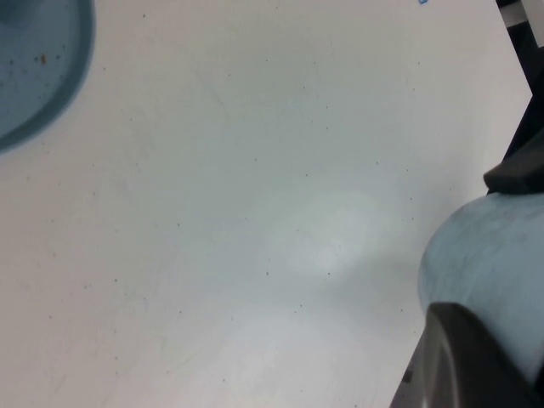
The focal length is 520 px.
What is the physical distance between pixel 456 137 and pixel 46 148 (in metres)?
0.510

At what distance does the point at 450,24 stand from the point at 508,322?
0.689 meters

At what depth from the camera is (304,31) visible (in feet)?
1.602

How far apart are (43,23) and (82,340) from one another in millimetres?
195

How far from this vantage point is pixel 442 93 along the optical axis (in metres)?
0.654

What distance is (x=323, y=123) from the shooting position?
486mm

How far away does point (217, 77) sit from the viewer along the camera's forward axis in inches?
16.33

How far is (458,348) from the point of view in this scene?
0.303 feet

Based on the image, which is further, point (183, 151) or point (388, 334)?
point (388, 334)

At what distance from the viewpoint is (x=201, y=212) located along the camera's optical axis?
383 millimetres

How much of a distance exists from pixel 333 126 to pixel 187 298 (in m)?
0.227

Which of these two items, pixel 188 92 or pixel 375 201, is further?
pixel 375 201

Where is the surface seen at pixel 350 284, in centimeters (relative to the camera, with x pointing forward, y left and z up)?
(48.6, -7.2, -7.1)

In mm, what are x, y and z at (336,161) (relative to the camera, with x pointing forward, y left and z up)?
(491, -59, 45)

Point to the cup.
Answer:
(484,255)

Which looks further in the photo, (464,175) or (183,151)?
(464,175)

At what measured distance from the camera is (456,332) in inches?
3.86

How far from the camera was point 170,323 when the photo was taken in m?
0.352
